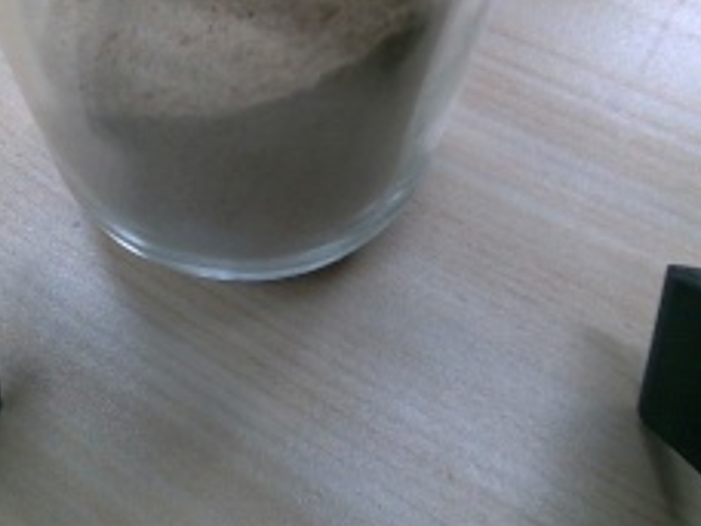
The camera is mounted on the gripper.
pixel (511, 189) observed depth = 100 mm
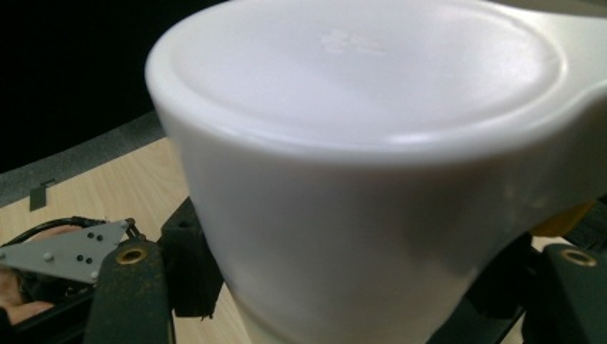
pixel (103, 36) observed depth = 1070 mm
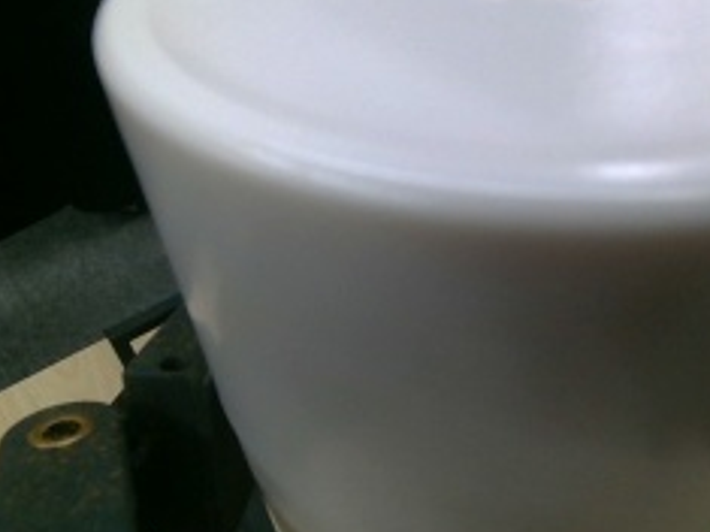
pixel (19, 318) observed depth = 1320 mm
